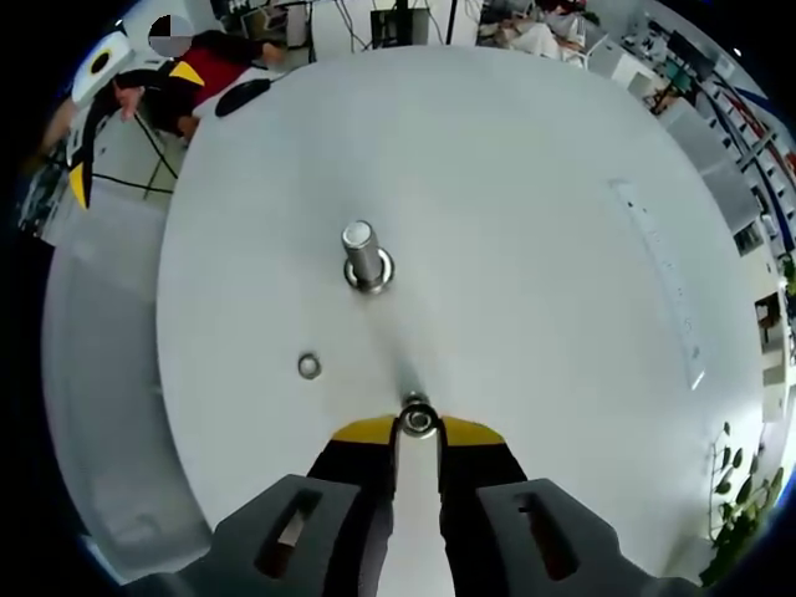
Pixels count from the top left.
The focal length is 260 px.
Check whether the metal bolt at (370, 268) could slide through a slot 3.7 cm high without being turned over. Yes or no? no
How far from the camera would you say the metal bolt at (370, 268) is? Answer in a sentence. Along the camera's viewing axis, the metal bolt at (370, 268) is 16.3 cm out.
